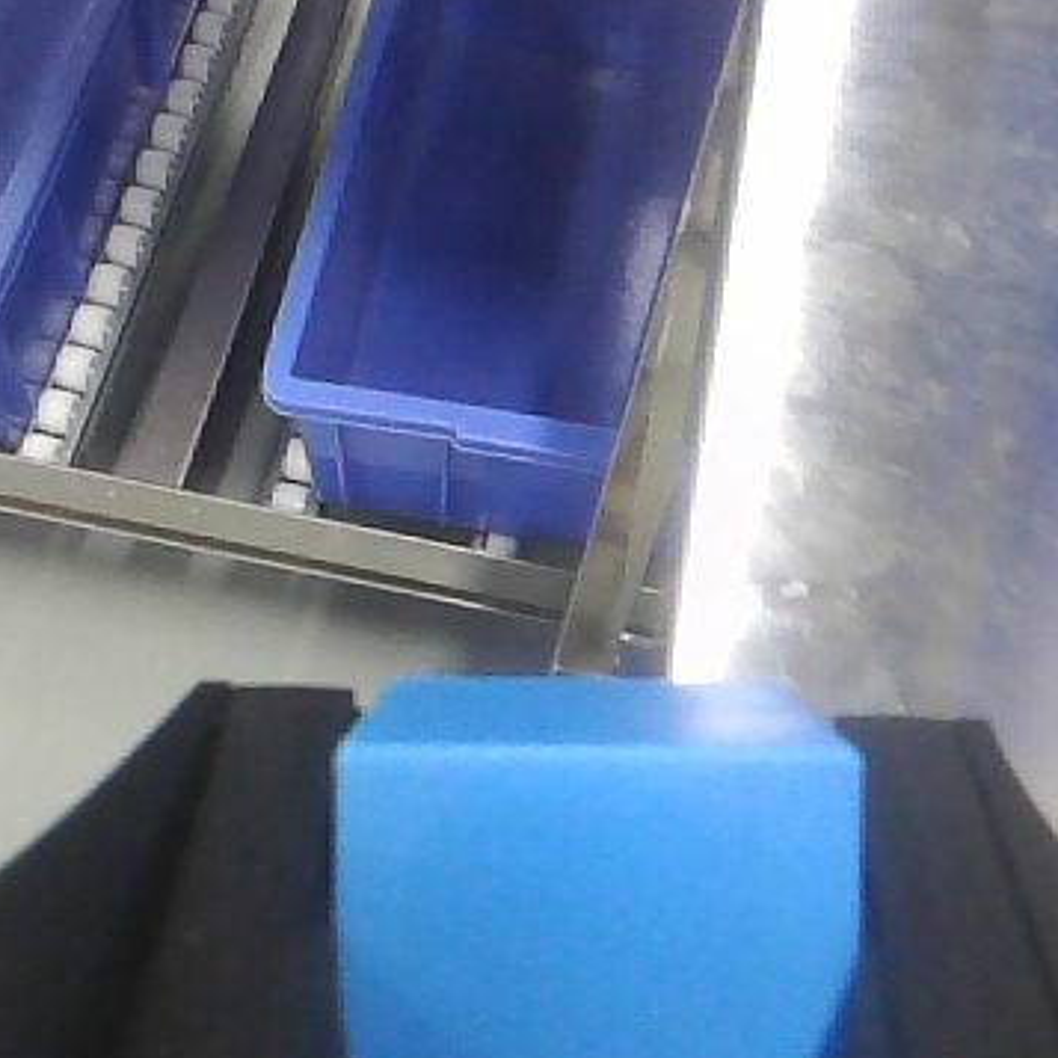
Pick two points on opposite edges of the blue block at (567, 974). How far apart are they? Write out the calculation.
Real size ≈ 3.1 cm
Edge pixels: (345, 972), (849, 978)
Size in pixels = √((849 − 345)² + (978 − 972)²) = 504 px
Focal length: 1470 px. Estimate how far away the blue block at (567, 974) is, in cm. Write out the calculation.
Depth = focal length × real size ÷ size in pixels = 1470 × 3.1 ÷ 504 = 9.0 cm
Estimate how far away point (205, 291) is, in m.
1.015
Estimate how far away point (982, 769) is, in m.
0.106
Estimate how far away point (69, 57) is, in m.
0.890
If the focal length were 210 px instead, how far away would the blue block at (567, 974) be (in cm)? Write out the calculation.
Depth = focal length × real size ÷ size in pixels = 210 × 3.1 ÷ 504 = 1.3 cm
